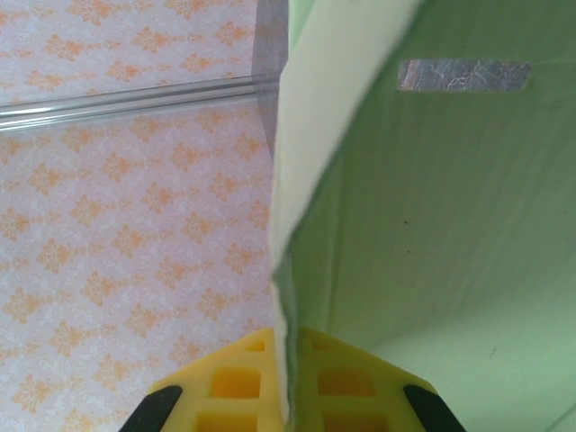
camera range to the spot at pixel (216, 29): 21.5 inches
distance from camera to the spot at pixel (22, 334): 22.8 inches
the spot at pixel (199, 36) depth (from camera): 21.9 inches
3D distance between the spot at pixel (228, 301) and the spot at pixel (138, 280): 6.4 inches
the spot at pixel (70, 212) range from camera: 24.7 inches
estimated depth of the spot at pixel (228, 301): 25.2 inches
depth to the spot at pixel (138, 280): 24.5 inches
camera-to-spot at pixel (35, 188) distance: 24.6 inches
